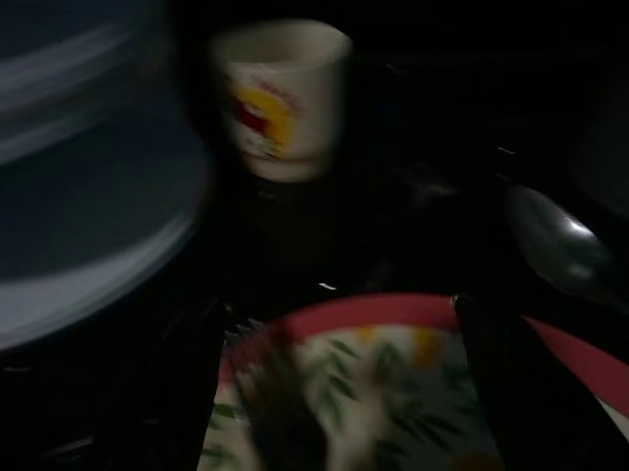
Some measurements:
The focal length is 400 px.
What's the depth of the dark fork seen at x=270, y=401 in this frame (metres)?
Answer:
0.140 m.
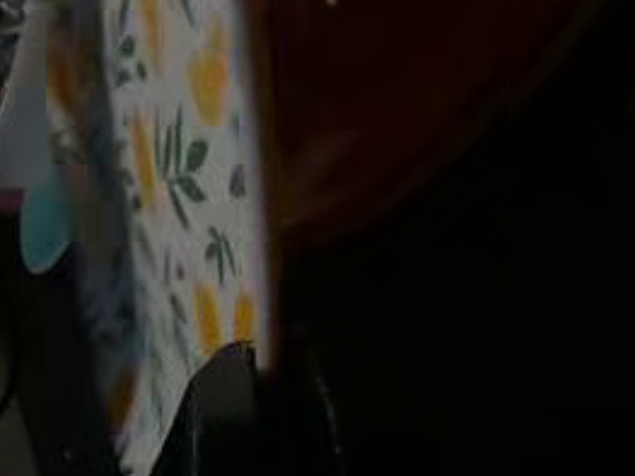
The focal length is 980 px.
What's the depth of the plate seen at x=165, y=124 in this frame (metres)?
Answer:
0.164 m.
